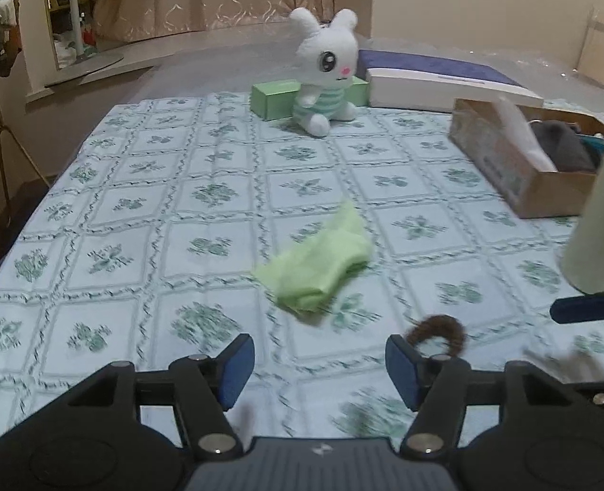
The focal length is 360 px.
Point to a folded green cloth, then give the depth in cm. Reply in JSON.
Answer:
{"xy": [319, 266], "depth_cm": 25.0}

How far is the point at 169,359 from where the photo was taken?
0.22 metres

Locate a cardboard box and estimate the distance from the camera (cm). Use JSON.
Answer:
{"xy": [512, 178], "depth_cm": 35.4}

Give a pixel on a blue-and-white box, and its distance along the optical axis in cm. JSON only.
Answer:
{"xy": [445, 80], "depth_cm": 55.2}

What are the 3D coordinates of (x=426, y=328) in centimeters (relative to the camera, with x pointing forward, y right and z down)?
(22.8, 8.5, 5.7)

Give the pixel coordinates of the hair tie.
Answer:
[438,330]

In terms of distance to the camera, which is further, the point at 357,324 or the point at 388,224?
the point at 388,224

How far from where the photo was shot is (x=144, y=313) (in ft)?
0.82

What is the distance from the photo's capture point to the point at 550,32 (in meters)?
1.19

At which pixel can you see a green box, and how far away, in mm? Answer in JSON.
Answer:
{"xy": [274, 97], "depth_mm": 518}

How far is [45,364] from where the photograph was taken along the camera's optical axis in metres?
0.21

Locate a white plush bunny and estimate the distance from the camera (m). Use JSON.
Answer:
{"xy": [326, 68], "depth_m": 0.431}

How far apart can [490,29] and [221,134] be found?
1.42 metres

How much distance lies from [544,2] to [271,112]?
1.62 metres

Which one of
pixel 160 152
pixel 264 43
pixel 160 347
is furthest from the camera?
pixel 264 43

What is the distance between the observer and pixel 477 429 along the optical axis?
0.18 metres

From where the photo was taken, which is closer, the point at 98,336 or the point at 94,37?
the point at 98,336

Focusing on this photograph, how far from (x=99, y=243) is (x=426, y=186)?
1.169 feet

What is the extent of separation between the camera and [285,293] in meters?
0.25

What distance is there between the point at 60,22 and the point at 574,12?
2517 millimetres

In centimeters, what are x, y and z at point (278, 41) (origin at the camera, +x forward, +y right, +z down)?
(109.6, -9.0, -71.2)

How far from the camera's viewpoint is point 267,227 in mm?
330

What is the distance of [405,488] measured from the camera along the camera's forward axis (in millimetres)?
45
